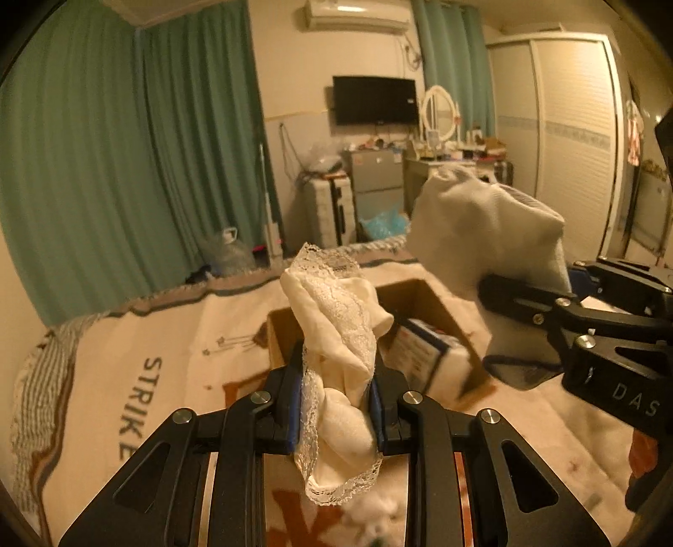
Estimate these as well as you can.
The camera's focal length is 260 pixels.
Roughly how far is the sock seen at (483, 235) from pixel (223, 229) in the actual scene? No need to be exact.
Roughly 2.1 m.
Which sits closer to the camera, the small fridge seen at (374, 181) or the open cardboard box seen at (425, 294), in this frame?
The open cardboard box.
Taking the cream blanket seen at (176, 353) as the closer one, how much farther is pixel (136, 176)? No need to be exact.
Roughly 0.8 m.
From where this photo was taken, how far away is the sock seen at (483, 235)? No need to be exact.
Roughly 0.1 m.
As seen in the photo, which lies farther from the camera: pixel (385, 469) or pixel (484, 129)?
Pixel (484, 129).
